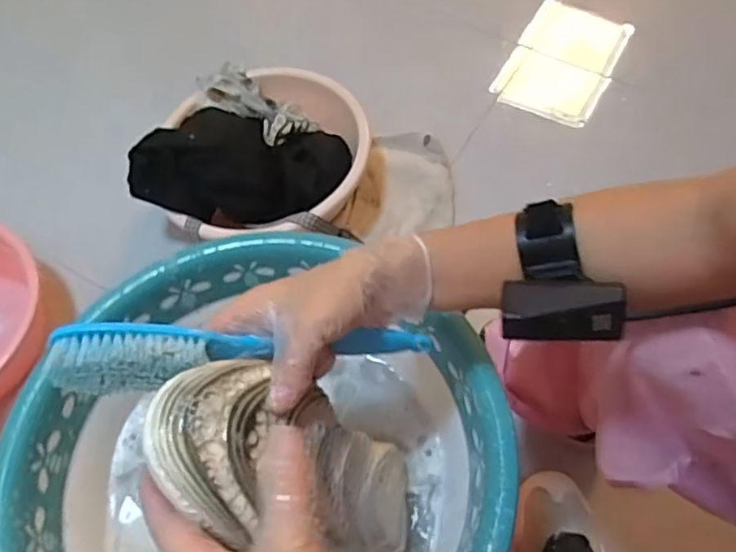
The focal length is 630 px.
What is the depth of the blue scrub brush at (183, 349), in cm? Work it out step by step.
Opposite edges: (44, 366), (429, 337)
True size across the line of sight ~ 24.7 cm
Apparent size = sqrt((429 - 44)**2 + (366 - 337)**2) = 386 px
Distance = focal length * true size / apparent size = 630 * 24.7 / 386 = 40.3 cm
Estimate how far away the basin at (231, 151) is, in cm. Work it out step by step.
Opposite edges: (129, 151), (370, 151)
True size across the line of sight ~ 35.9 cm
Apparent size = 370 - 129 = 241 px
Distance = focal length * true size / apparent size = 630 * 35.9 / 241 = 93.8 cm
